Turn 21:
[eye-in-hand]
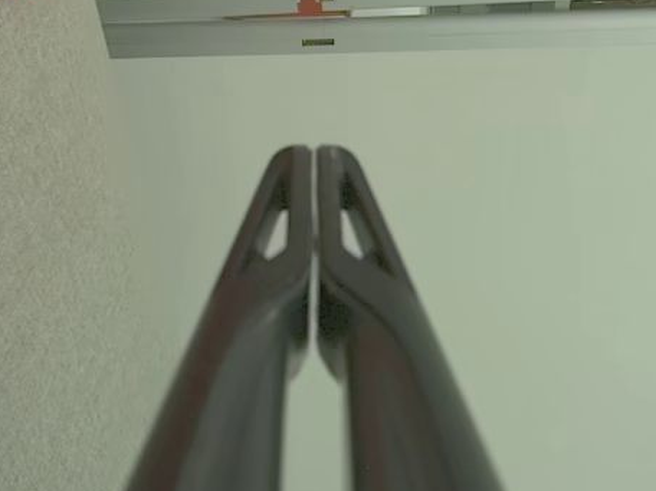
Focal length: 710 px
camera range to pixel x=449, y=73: 76.1 cm.
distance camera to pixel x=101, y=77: 39.6 cm.
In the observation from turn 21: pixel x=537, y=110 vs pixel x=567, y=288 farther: Pixel x=567, y=288.
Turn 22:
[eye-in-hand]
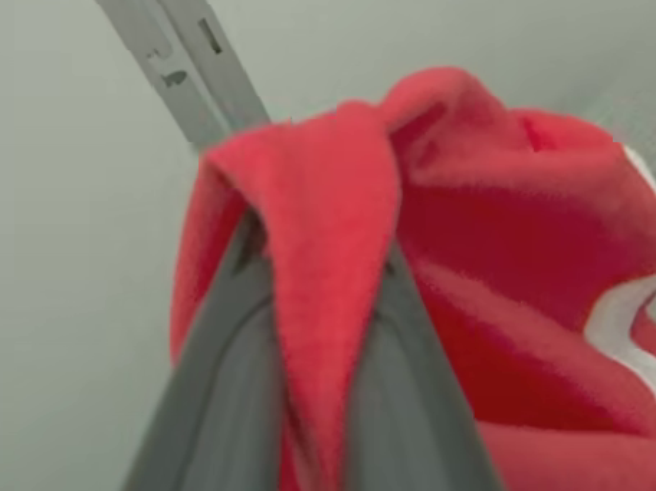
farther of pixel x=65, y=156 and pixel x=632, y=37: Pixel x=632, y=37.
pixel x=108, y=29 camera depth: 53.6 cm.
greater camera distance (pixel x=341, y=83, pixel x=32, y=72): Pixel x=341, y=83.
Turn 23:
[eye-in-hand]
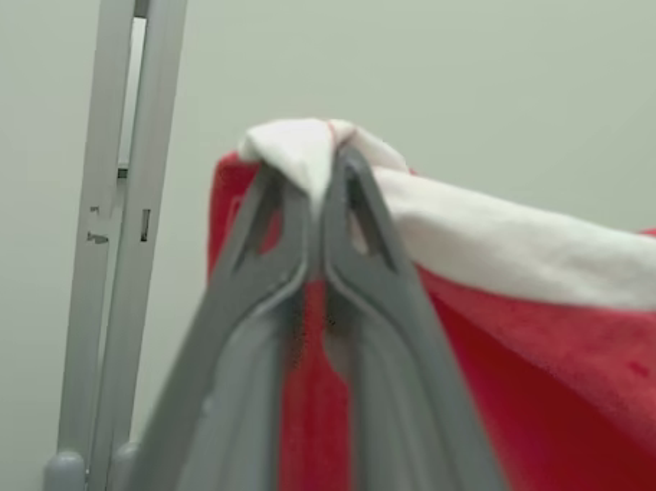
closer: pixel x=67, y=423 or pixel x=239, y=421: Pixel x=239, y=421.
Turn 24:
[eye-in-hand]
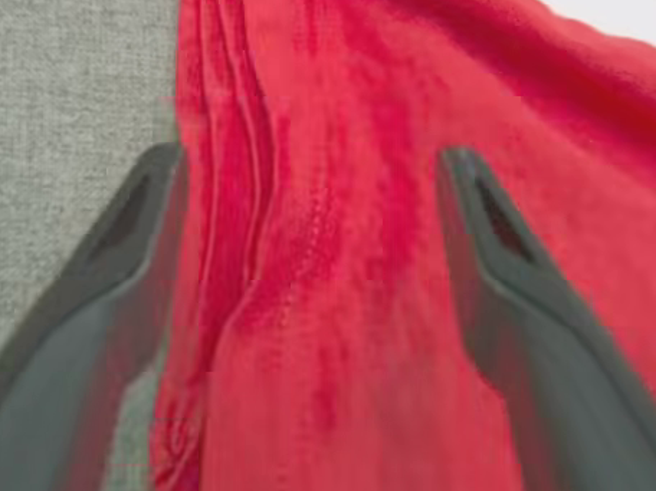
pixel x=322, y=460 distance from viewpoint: 12.6 cm.
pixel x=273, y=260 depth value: 13.2 cm.
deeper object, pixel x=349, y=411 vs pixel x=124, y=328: Pixel x=349, y=411.
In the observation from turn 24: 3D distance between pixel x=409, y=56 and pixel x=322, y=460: 8.3 cm.
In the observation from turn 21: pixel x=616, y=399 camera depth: 113.4 cm.
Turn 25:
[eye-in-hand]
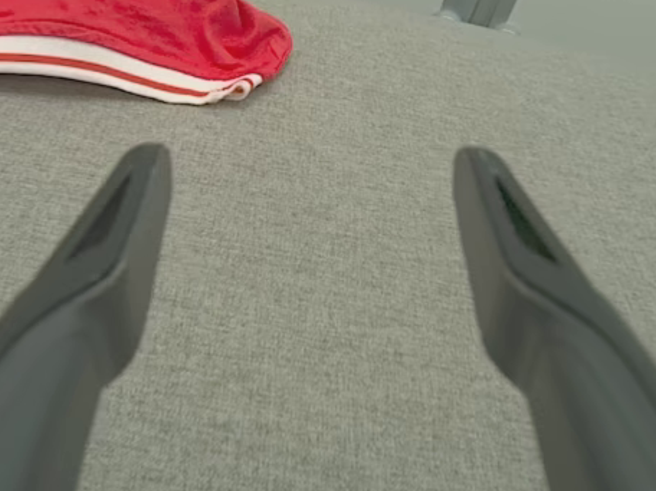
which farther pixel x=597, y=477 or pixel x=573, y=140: Pixel x=573, y=140.
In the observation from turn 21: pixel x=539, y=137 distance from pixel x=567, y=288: 25.3 cm.
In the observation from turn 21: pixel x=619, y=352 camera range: 106.0 cm.
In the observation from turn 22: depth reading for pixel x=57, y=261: 59.9 cm.
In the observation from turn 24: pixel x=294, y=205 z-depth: 13.5 cm.
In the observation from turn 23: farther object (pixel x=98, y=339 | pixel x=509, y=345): Pixel x=98, y=339.
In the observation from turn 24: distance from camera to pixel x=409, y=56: 15.0 cm.
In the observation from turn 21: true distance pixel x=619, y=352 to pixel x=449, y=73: 53.2 cm.
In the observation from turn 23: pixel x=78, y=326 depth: 73.2 cm.
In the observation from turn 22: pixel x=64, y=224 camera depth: 58.9 cm.
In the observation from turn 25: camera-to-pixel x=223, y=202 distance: 25.7 cm.
